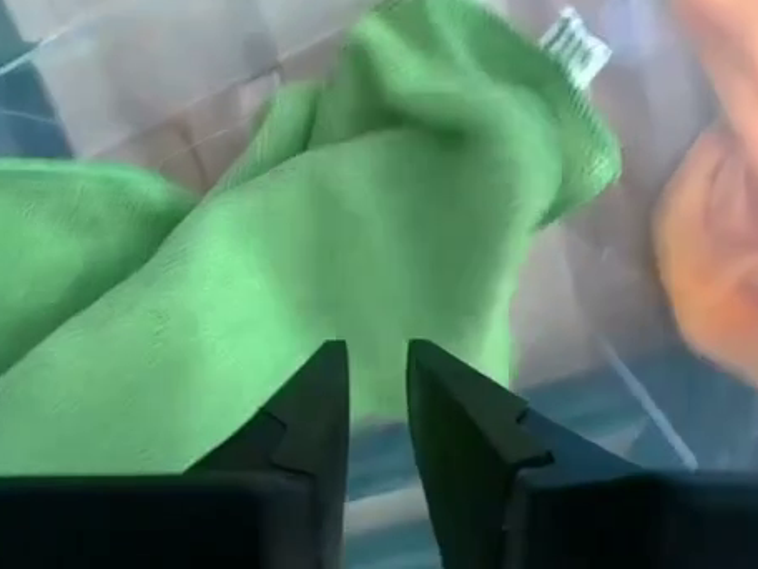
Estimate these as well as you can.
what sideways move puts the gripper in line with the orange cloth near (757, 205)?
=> right 14.8 cm
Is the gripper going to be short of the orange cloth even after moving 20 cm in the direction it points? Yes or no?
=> no
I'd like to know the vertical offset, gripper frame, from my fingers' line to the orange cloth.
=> up 0.8 cm
